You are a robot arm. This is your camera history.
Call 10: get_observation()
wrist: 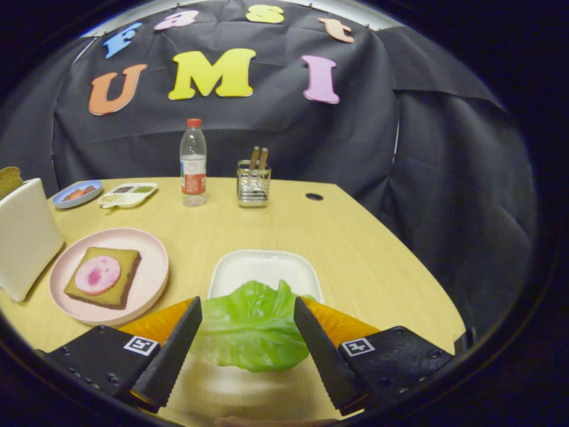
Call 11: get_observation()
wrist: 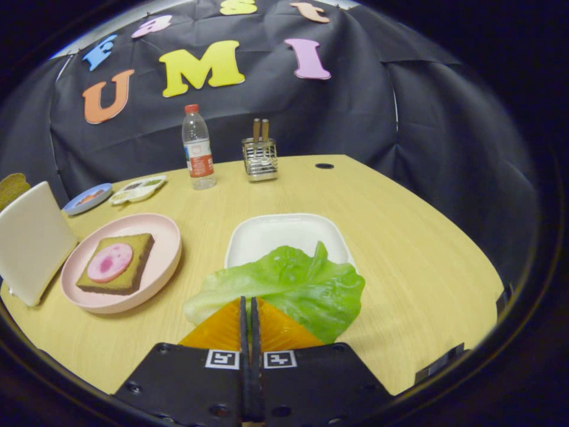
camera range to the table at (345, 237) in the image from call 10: 15.5 inches.
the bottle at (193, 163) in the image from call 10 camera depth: 14.9 inches.
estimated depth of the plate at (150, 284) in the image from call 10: 7.4 inches.
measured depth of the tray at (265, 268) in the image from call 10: 10.7 inches.
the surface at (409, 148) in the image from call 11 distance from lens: 27.9 inches.
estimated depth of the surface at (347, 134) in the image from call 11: 30.9 inches.
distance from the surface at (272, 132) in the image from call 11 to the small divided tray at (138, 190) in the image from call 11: 22.8 inches.
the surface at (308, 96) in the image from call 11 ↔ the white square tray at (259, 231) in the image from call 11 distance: 29.4 inches.
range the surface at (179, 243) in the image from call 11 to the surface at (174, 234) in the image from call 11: 1.6 inches.
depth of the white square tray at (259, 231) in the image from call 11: 10.6 inches.
